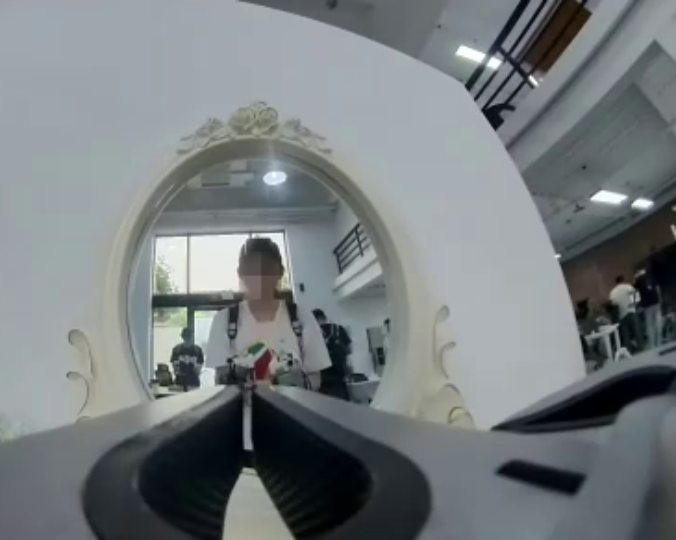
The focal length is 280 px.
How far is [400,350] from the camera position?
0.465m

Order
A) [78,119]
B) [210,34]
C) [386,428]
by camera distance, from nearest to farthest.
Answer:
[386,428], [78,119], [210,34]

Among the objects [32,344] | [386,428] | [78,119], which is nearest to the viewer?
[386,428]

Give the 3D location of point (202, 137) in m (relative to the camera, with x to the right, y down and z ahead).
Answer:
(-0.238, -0.249, 0.437)

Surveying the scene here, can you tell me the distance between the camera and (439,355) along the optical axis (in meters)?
0.478

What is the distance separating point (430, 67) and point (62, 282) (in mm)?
1384

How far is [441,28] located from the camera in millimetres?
3583

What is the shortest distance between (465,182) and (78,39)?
1257mm

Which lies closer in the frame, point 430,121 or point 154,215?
point 154,215

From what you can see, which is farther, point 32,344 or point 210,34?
point 210,34

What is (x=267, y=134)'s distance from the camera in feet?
1.613

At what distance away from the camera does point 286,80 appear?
0.600 m

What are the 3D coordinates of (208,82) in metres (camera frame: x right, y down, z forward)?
(-0.277, -0.449, 0.519)

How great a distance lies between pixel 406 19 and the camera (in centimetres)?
331.7

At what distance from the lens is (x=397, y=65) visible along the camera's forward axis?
886mm

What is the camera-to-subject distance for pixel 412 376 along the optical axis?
0.445m

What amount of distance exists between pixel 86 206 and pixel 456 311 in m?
0.698

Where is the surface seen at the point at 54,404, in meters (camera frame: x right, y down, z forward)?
(-0.374, 0.208, 0.239)

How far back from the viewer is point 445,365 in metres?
0.477

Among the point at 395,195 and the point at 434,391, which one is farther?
the point at 395,195

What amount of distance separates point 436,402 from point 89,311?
55.5 centimetres

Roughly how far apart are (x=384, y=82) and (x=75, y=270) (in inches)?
37.02

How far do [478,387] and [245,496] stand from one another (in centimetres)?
41.8
